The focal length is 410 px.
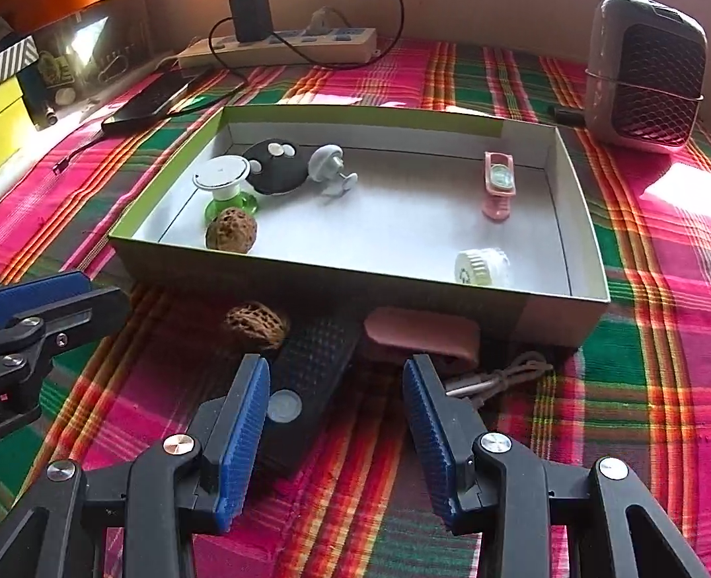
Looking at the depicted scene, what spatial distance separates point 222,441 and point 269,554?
0.078 meters

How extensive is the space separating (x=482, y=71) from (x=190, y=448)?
45.5 centimetres

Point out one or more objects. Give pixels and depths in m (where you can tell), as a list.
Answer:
- coiled cable (500,379)
- small white cap (482,266): 0.169 m
- pink case (421,336): 0.156 m
- black remote (308,382): 0.146 m
- walnut (232,230): 0.198 m
- pink clip (498,185): 0.212 m

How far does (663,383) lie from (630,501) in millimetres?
136

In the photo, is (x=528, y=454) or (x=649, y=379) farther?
(x=649, y=379)

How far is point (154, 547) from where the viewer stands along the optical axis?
49 mm

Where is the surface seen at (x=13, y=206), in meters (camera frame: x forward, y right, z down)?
(0.282, -0.327, -0.074)

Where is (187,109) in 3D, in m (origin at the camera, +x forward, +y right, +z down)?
(0.359, -0.170, -0.181)

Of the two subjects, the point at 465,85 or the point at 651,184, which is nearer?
the point at 651,184

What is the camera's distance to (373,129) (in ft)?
0.865

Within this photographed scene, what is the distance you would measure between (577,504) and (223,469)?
0.237ft

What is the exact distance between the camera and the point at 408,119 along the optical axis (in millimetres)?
252

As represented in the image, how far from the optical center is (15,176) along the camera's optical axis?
1.063 feet

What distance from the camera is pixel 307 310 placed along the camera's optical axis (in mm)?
167

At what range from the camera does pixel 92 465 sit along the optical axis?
141 millimetres

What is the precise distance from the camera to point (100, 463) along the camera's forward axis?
0.142 metres

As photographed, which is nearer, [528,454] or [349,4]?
[528,454]

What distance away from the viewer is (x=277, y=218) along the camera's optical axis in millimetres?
235
